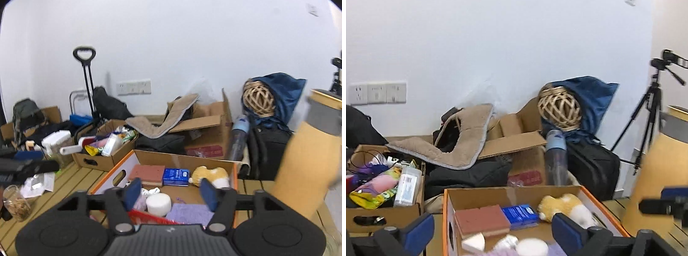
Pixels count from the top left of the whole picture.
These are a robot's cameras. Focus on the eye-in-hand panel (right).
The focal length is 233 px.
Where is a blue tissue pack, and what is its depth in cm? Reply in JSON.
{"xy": [519, 213], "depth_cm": 49.3}
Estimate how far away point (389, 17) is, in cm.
75.1
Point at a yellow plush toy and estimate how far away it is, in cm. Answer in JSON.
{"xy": [561, 204], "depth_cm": 49.6}
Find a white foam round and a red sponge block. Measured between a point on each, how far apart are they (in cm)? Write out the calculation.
White foam round: at (532, 250), depth ≈ 37.5 cm
Red sponge block: at (482, 220), depth ≈ 45.8 cm
Offset in the image plane ≈ 9.6 cm
Depth offset = 45.8 − 37.5 = 8.3 cm
Distance = √(offset in the image plane² + depth offset²) = √(9.6² + 8.3²) = 12.7 cm
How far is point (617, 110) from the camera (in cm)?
119.7
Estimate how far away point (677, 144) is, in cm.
37.0
